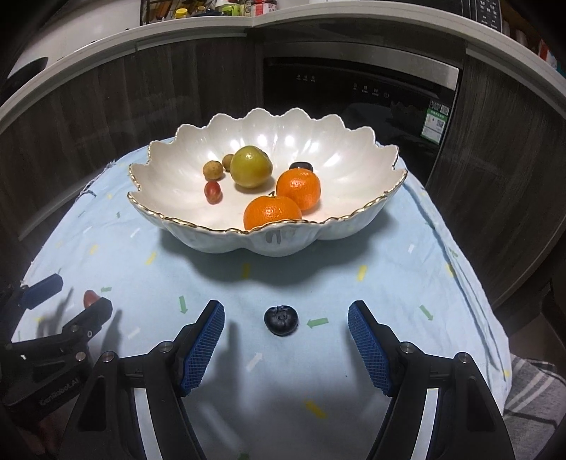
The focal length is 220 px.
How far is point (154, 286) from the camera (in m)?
0.16
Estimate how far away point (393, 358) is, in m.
0.07
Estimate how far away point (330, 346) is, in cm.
13.1
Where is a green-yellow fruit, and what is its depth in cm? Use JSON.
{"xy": [251, 171], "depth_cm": 21.7}
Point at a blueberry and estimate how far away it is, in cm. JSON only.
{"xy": [281, 319], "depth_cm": 13.5}
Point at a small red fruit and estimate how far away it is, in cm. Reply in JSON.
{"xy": [212, 191], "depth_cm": 21.9}
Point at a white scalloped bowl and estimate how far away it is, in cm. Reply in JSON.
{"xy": [184, 226], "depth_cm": 11.2}
